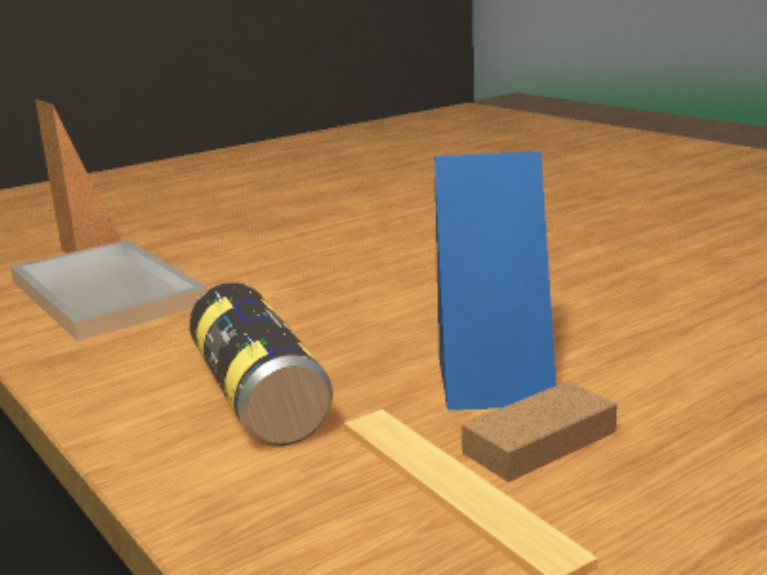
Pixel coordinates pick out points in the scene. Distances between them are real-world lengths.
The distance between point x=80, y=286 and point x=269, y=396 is 33 centimeters.
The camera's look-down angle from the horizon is 21 deg.
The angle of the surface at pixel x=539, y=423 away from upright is 89 deg.
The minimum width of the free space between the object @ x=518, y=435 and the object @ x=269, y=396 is 7 centimeters.
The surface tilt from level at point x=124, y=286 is 0 deg.
